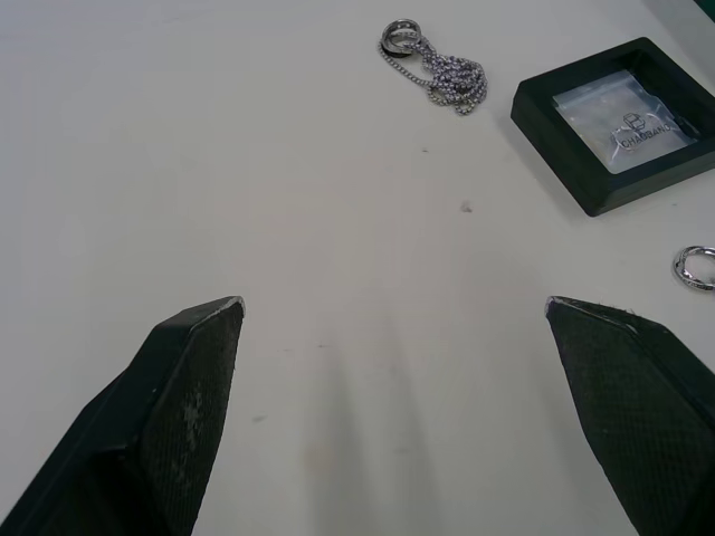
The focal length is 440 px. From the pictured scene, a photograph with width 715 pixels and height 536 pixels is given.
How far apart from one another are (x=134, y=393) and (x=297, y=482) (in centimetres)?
10.9

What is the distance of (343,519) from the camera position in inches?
5.78

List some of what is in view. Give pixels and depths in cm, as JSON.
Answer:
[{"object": "display case", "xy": [621, 122], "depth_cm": 20.5}]

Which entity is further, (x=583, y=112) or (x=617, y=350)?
(x=583, y=112)

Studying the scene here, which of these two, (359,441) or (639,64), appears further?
(639,64)

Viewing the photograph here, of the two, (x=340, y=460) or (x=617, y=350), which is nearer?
(x=617, y=350)

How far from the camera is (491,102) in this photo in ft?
0.738

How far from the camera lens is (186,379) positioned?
2.69 inches

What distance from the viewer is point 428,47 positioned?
0.244 meters

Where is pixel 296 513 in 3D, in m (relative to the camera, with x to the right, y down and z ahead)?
(-0.020, 0.082, 0.148)

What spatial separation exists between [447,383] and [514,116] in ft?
0.441

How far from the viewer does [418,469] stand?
0.497 feet

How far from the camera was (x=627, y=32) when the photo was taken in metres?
0.236

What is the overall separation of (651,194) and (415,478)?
15.5 centimetres

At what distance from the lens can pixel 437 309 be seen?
0.578 ft

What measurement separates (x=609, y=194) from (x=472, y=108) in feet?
0.268

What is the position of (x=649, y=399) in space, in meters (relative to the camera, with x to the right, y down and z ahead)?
(0.045, 0.020, 0.067)

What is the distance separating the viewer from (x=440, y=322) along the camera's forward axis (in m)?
0.174
